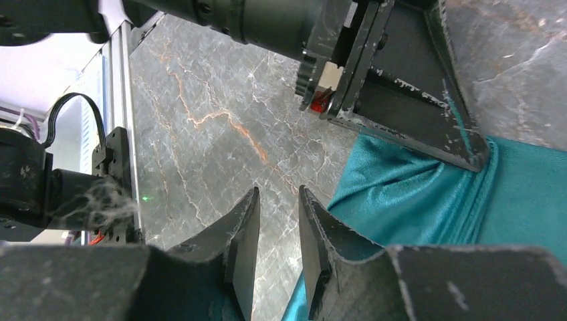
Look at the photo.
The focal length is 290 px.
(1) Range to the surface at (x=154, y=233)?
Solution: 29 centimetres.
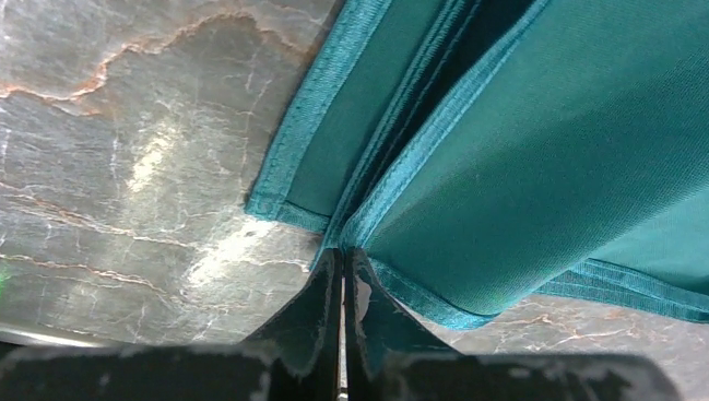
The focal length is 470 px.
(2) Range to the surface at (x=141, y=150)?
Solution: 12 centimetres.
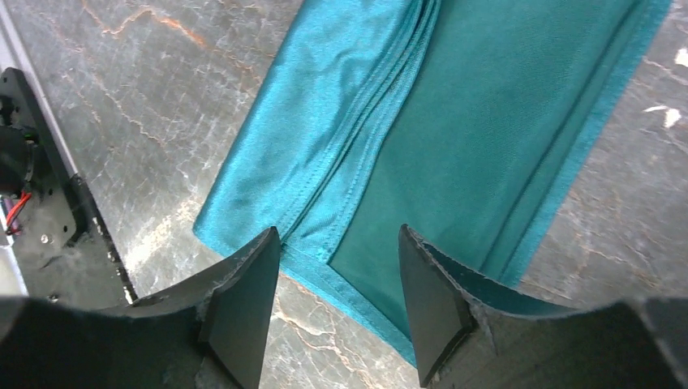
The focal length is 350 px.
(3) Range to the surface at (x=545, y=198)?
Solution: 17 centimetres.
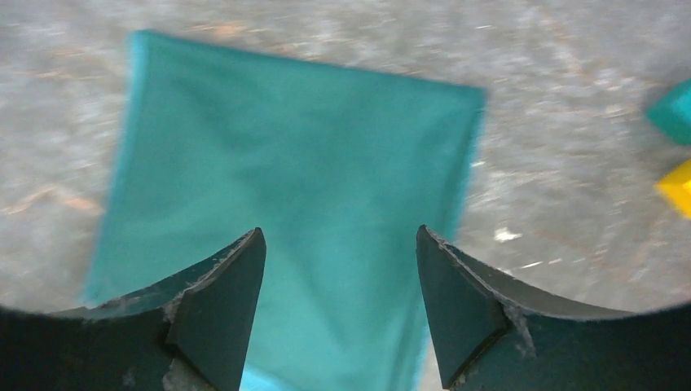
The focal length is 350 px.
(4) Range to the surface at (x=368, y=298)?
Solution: 23 centimetres.
